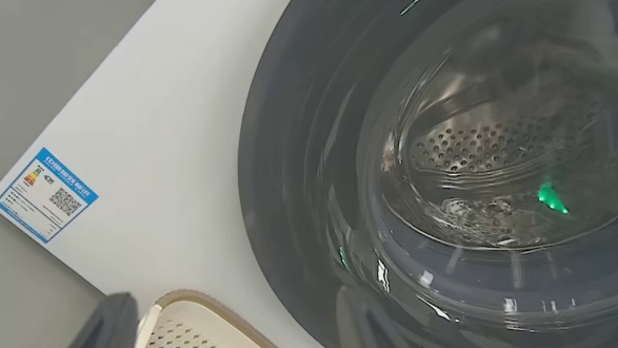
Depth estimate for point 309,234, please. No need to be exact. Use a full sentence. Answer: Point 309,234 has a depth from the camera of 42 cm.
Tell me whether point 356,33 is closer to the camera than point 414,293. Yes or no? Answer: yes
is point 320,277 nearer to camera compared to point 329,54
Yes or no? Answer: no
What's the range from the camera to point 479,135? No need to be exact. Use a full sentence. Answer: Point 479,135 sits 45 cm from the camera.
